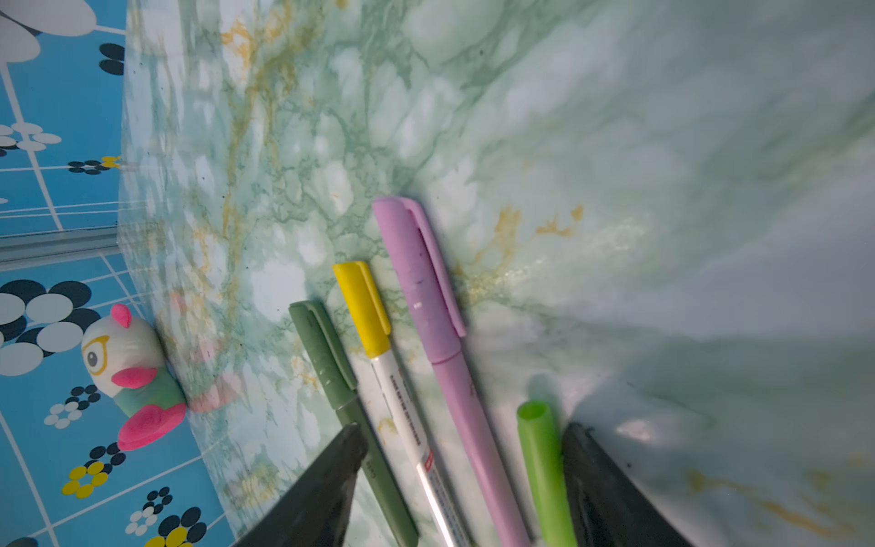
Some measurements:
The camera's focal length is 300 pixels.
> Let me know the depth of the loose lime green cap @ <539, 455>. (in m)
0.093 metres.
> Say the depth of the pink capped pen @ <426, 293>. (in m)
0.104 metres.
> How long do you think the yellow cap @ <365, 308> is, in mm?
39 millimetres.
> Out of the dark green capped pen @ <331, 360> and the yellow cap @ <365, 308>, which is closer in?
The yellow cap.
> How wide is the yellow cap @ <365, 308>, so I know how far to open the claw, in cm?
1.4 centimetres.
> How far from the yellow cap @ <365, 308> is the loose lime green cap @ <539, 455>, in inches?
3.3 inches.
